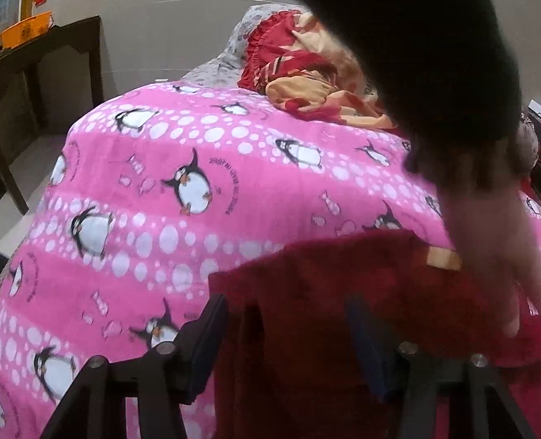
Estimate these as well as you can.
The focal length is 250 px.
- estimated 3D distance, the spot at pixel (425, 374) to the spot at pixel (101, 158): 30.5 centimetres
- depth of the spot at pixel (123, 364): 6.8 centimetres
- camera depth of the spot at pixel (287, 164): 23.2 centimetres
